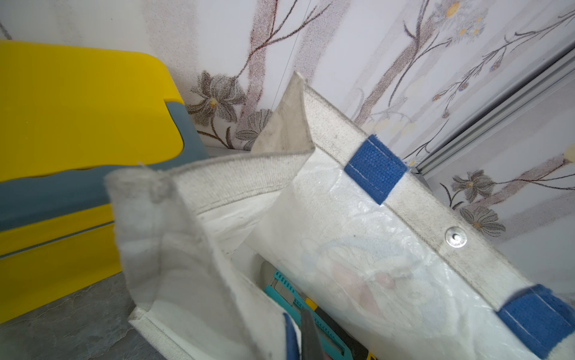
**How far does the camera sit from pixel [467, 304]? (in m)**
Around 0.149m

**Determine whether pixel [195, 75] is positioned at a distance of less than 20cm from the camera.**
No

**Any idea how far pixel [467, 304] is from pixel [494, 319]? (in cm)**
Around 1.7cm

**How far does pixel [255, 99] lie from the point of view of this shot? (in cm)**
Around 35.5cm

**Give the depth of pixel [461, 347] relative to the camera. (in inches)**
Around 6.6in

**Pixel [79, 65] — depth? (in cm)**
Around 17.3cm

